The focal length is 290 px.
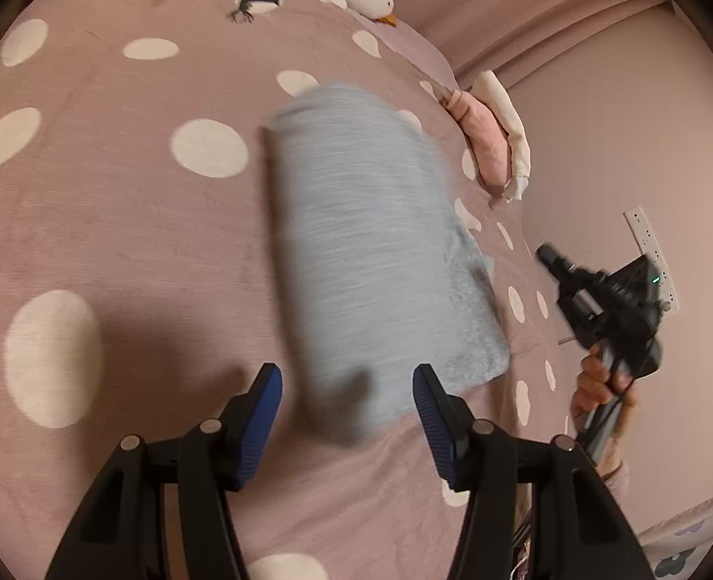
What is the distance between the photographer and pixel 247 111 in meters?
0.23

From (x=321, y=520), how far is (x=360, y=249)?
0.538 ft

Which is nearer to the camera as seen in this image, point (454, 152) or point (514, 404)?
point (514, 404)

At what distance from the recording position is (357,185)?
19.2cm

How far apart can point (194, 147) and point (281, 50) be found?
0.792 feet

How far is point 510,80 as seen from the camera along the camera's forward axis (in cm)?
106.2

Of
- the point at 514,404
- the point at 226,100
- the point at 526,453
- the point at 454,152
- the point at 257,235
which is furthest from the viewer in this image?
the point at 454,152

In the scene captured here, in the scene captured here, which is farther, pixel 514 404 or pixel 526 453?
pixel 514 404

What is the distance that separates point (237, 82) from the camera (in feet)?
0.78

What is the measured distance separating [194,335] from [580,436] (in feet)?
1.09

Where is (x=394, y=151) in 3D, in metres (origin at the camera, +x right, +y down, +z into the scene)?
(0.031, -0.113, 0.218)

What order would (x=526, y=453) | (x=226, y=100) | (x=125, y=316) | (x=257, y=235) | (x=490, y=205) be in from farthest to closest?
(x=490, y=205) > (x=226, y=100) > (x=257, y=235) > (x=125, y=316) > (x=526, y=453)

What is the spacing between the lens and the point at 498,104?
46.5 centimetres

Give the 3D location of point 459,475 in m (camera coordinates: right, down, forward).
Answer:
(0.028, 0.050, 0.064)

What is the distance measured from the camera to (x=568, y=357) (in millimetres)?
871

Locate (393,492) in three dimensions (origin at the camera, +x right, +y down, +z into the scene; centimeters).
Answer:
(2.6, 13.3, 15.9)

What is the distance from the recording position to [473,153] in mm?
550

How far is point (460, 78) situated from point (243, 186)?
146.1 centimetres

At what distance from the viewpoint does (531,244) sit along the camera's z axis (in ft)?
3.43

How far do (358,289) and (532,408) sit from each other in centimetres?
40.8

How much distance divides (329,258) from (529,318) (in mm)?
494

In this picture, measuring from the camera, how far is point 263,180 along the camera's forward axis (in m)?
0.21

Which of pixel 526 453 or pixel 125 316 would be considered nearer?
pixel 526 453
